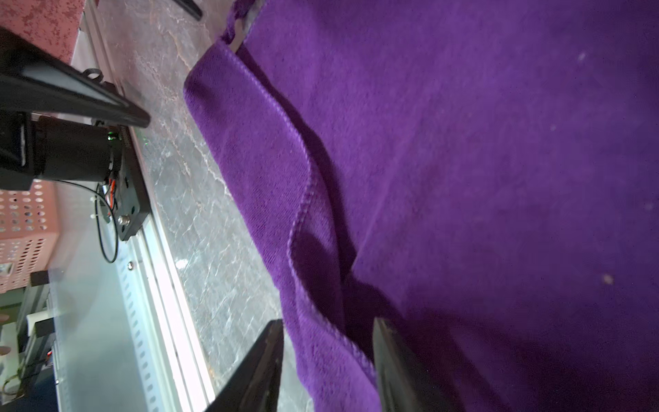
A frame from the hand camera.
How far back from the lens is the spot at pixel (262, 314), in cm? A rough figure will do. 16 centimetres
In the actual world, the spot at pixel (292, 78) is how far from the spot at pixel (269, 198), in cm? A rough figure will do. 7 centimetres
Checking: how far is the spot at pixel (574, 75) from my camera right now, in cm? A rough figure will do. 8 centimetres
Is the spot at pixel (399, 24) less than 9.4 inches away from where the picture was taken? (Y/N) Y
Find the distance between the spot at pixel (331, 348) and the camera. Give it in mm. 106 millimetres
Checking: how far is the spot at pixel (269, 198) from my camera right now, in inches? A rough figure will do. 6 inches
